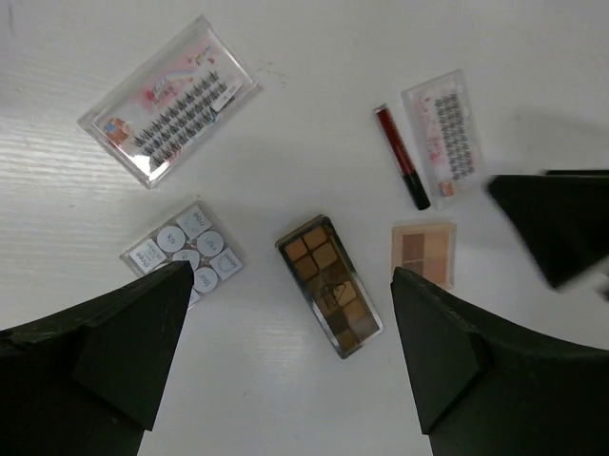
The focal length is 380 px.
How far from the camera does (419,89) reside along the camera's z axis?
34.1 cm

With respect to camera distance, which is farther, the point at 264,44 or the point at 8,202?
the point at 264,44

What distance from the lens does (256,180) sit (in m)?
0.305

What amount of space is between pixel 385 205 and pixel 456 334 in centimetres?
26.8

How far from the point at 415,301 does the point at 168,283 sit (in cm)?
8.2

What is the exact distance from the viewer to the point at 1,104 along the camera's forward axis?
0.798 feet

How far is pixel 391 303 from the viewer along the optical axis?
0.365 meters

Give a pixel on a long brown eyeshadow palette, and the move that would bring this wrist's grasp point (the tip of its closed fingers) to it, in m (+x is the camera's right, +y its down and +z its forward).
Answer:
(328, 285), offset (0.028, 0.032, 0.186)

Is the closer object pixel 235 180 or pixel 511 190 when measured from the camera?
pixel 511 190

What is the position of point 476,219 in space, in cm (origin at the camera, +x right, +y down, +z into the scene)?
(17.7, -1.2, 38.4)

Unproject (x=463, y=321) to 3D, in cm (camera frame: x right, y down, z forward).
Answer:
(3.8, 2.1, 8.8)

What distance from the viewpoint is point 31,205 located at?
0.842ft

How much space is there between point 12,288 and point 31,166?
8.7cm

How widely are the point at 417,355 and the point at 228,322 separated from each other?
226 millimetres

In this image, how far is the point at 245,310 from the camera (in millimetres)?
318

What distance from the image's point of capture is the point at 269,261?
0.319 meters

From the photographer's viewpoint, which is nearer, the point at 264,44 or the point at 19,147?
the point at 19,147

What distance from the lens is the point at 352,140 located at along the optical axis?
32.7 cm
